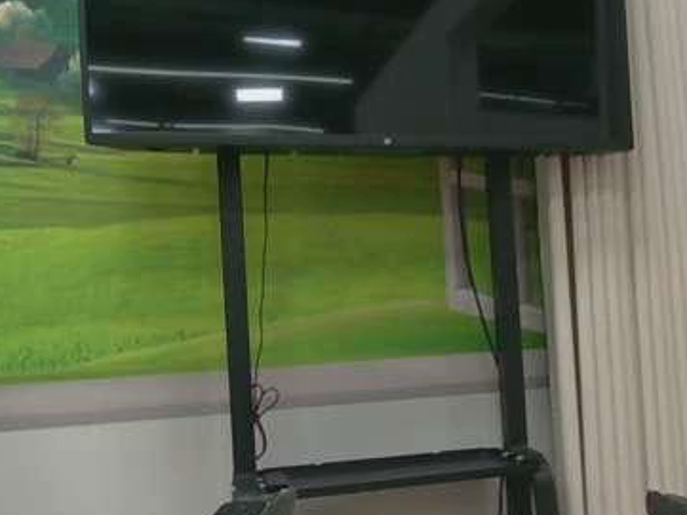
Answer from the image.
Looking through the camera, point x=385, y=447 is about 148 cm away.
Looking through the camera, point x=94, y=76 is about 124 cm away.
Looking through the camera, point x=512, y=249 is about 145 cm away.
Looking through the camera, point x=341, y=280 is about 151 cm away.
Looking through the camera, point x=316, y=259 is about 151 cm away.
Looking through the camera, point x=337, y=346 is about 149 cm away.
